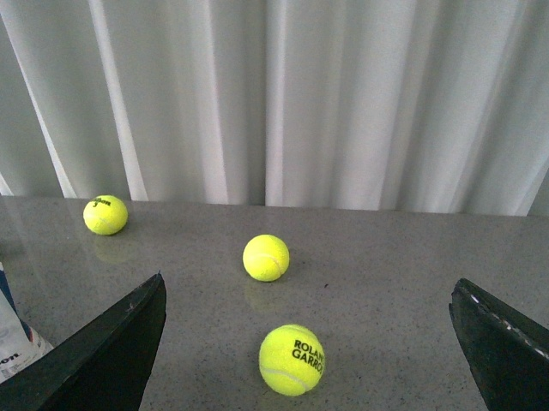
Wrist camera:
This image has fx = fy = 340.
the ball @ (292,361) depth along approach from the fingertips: 13.4 cm
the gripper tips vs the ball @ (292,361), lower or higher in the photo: higher
